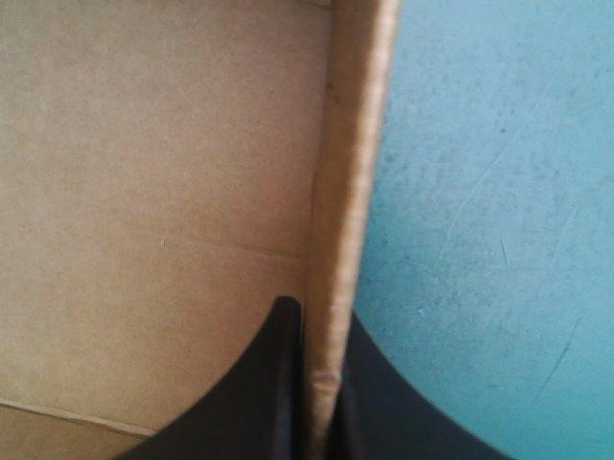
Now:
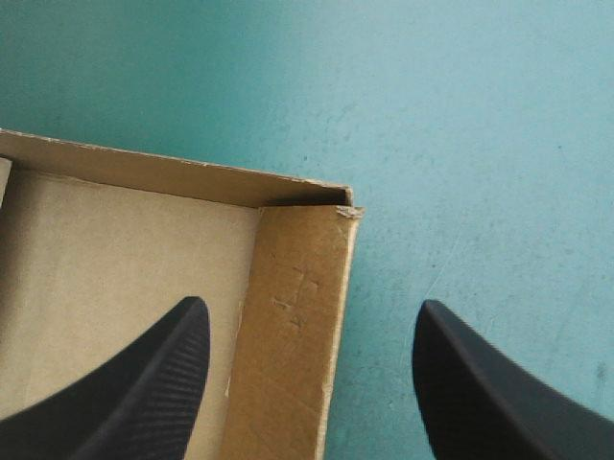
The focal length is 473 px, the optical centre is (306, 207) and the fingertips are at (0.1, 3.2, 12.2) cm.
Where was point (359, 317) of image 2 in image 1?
[388, 197]
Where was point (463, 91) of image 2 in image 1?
out of view
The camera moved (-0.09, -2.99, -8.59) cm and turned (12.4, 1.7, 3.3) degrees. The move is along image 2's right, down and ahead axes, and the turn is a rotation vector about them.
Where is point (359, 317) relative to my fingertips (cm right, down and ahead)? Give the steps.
In image 1: (388, 197)
Lens distortion: small
With the camera's turn undone = (388, 197) rotated by (-12.4, -1.7, -3.3) degrees = (377, 296)
Disparity in y = 296 - 317 = -21 px
Pixels from centre = 296 - 207 = 89 px
Depth = (focal length · move down - pixels from centre · move ahead) / disparity = (473 · (-2.99) - 89 · (-8.59)) / (-21) = (-1414.27 - (-764.51)) / (-21) = -649.76 / (-21) = 30.9 cm
Right of the camera = (x - centre x) · depth / focal length = (359 - 306) · 30.9 / 473 = 3.5 cm
Down from the camera = (y - centre y) · depth / focal length = (317 - 207) · 30.9 / 473 = 7.2 cm
From the fingertips = (right, down, depth) - fingertips = (3.5, 7.2, 30.9) - (0.1, 3.2, 12.2) = (3.4, 4.0, 18.7) cm
Is that point where the fingertips would close? no
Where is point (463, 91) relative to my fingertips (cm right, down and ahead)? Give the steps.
In image 1: out of view, so can't triangulate
Estimated depth ≈ 32.4 cm
Right of the camera = (x - centre x) · depth / focal length = (463 - 306) · 32.4 / 473 = 10.8 cm
Down from the camera = (y - centre y) · depth / focal length = (91 - 207) · 32.4 / 473 = -7.9 cm
From the fingertips = (right, down, depth) - fingertips = (10.8, -7.9, 32.4) - (0.1, 3.2, 12.2) = (10.7, -11.1, 20.2) cm
Is that point where the fingertips would close? no
